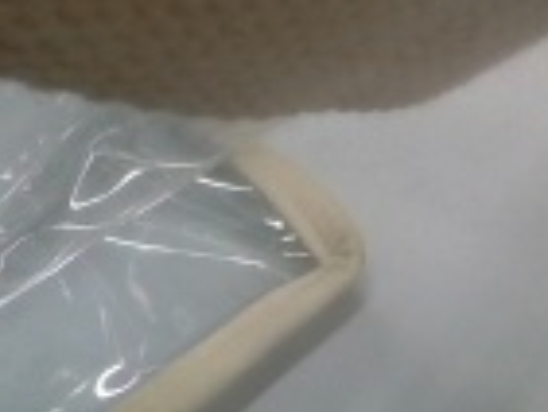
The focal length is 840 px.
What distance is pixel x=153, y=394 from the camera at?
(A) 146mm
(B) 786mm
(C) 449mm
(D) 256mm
A
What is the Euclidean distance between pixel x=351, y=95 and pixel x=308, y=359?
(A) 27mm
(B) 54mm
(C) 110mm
C
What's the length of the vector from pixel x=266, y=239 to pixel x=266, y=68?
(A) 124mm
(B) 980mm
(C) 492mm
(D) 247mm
A
